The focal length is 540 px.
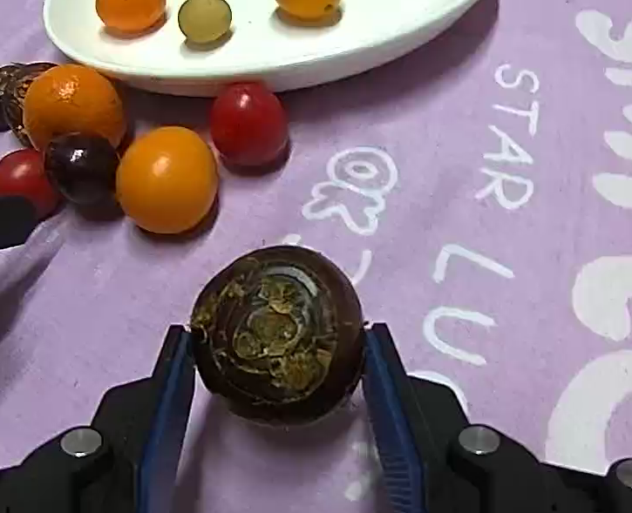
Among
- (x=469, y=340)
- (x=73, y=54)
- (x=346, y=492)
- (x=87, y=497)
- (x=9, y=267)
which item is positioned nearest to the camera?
(x=87, y=497)

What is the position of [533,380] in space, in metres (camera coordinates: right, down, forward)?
(0.063, 0.037, 0.144)

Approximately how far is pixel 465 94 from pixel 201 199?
0.118m

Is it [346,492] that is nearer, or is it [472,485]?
[472,485]

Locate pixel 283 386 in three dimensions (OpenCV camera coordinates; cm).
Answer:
(-0.6, 2.6, 10.6)

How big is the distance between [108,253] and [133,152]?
39 mm

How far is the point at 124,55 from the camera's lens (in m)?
0.245

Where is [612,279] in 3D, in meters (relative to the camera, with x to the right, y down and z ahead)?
(0.097, 0.009, 0.157)

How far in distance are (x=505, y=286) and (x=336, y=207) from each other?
0.210ft

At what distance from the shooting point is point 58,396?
15.4 centimetres

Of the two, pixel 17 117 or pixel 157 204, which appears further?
pixel 17 117

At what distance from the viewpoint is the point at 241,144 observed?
0.604 feet

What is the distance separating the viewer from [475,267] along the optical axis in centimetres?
16.7

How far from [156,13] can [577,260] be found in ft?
0.746

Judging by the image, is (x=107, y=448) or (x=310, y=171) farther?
(x=310, y=171)

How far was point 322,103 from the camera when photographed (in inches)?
8.60

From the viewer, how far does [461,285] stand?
6.48 inches

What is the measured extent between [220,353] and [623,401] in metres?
0.115

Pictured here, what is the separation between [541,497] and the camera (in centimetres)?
6.6

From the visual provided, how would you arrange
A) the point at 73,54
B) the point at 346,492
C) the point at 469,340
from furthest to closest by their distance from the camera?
1. the point at 73,54
2. the point at 469,340
3. the point at 346,492

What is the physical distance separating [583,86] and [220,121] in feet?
0.515

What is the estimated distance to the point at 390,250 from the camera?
0.574ft

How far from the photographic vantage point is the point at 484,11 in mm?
246
